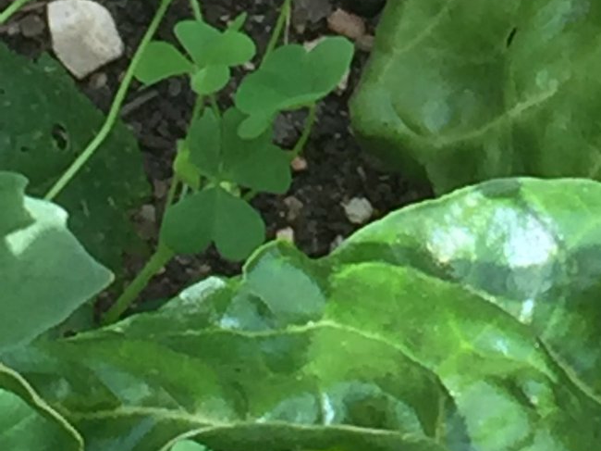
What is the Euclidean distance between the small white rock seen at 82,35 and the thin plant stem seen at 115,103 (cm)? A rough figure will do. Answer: 3 cm
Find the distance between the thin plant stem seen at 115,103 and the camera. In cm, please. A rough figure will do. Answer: 23 cm
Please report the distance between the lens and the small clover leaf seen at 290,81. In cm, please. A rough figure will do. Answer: 22 cm
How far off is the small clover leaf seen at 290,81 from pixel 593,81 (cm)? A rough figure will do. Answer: 3 cm
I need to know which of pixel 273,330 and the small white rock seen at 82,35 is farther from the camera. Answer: the small white rock seen at 82,35
